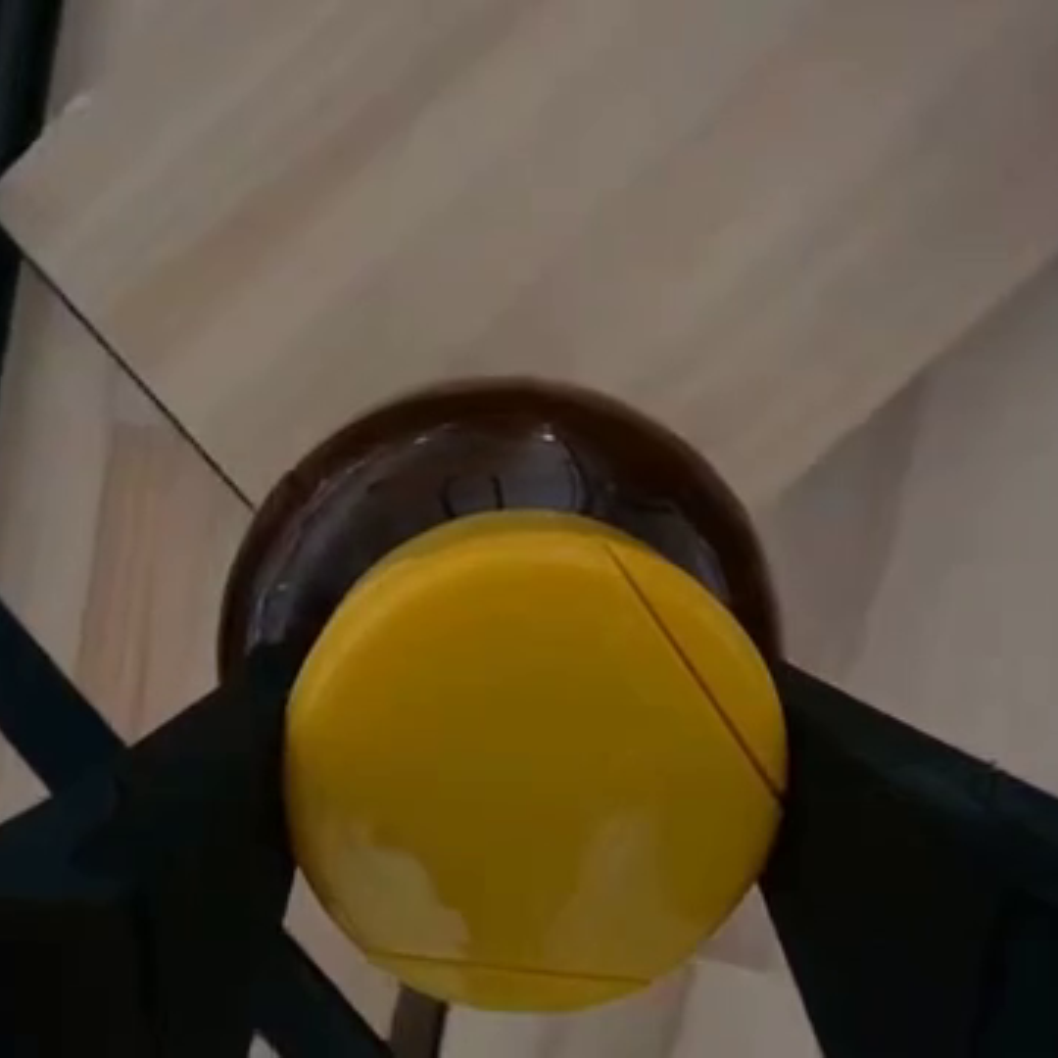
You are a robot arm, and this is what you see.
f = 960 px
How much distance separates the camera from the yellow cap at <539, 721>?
8.0 cm
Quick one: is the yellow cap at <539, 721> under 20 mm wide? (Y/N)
N
